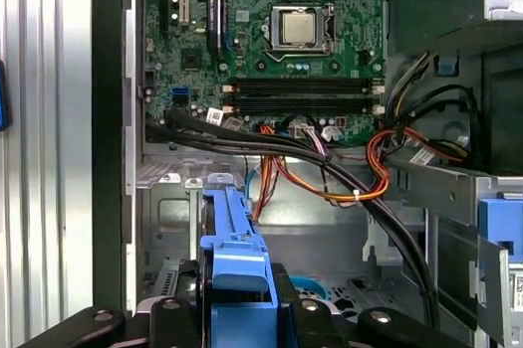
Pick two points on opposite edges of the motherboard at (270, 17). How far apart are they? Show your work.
Actual span ≈ 24.3 cm
Endpoints: (145, 17), (383, 17)
Span in pixels = 383 - 145 = 238 px
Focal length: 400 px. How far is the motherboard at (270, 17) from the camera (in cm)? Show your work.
Depth = focal length × actual span / span in pixels = 400 × 24.3 / 238 = 40.8 cm
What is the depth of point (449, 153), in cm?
39.5
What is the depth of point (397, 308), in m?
0.366
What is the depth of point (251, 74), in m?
0.403
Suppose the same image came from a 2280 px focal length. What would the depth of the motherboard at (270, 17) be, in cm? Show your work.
Depth = focal length × actual span / span in pixels = 2280 × 24.3 / 238 = 232.8 cm
